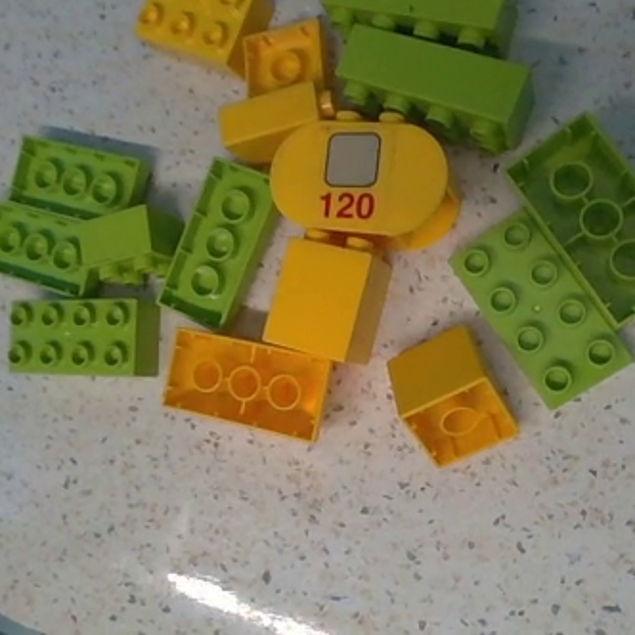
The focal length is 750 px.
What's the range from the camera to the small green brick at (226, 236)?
About 0.299 m.
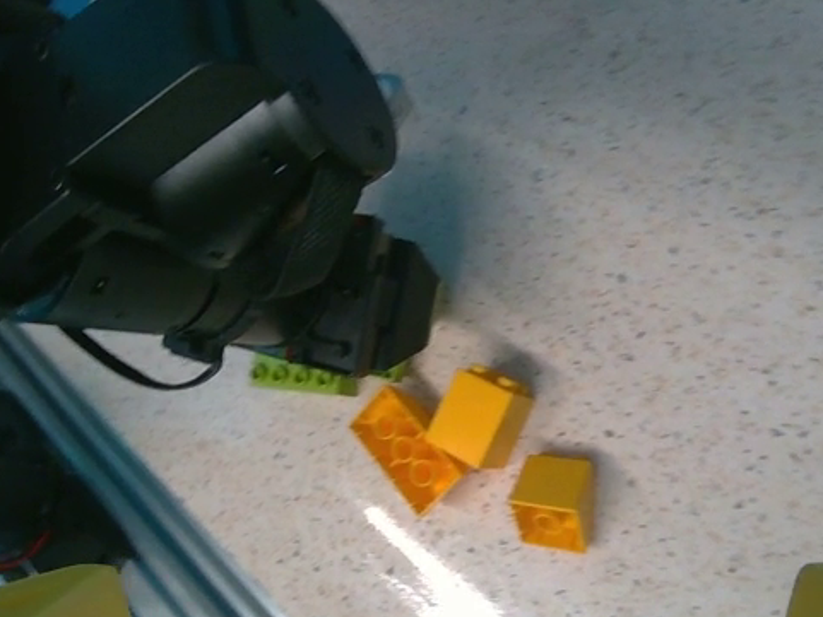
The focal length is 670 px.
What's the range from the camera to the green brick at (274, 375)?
About 0.379 m.
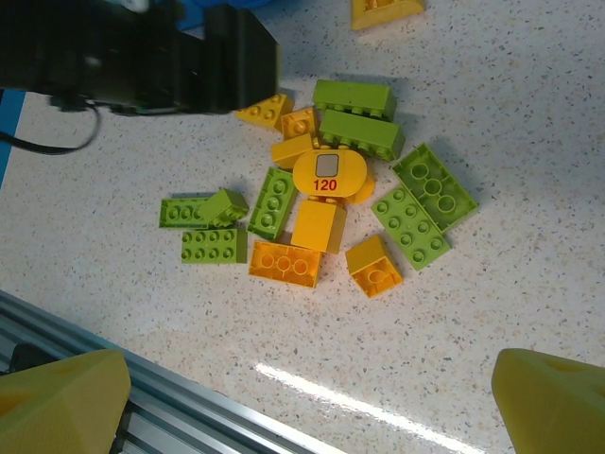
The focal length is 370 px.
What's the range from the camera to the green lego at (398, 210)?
About 0.294 m.
